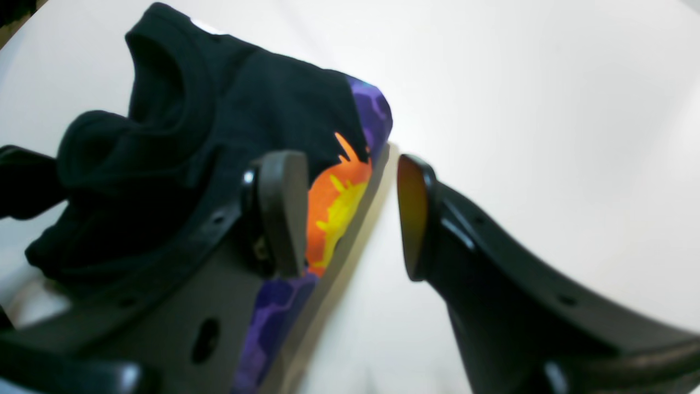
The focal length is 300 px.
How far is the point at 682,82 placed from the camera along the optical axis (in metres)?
0.257

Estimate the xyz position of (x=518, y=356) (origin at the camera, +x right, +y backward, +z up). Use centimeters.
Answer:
(3.3, -5.9, -3.2)

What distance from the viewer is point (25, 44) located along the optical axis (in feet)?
1.153

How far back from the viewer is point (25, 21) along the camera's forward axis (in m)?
0.369

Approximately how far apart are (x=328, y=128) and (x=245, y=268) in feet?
0.392

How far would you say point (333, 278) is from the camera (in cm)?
20.9

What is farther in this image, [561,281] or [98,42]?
[98,42]

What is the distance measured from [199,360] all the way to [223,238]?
0.090ft

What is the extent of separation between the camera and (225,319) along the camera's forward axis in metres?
0.076

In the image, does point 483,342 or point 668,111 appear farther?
point 668,111

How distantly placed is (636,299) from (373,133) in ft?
0.653

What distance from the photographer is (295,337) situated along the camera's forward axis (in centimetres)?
19.5

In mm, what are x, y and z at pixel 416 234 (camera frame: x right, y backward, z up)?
(20, -93, -11)

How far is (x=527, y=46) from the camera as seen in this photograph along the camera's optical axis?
287 millimetres

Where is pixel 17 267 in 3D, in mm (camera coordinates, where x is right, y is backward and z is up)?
(-259, -228, -54)

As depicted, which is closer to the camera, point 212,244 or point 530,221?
point 212,244

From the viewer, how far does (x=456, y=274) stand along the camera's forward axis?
0.258 ft

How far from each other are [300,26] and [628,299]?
0.370 m

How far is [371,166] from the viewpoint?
0.683 feet

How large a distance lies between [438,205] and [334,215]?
0.359 feet

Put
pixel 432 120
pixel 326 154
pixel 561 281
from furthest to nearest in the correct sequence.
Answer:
1. pixel 432 120
2. pixel 326 154
3. pixel 561 281

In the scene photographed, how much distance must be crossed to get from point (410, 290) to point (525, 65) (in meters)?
0.234

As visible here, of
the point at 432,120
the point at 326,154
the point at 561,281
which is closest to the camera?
the point at 561,281
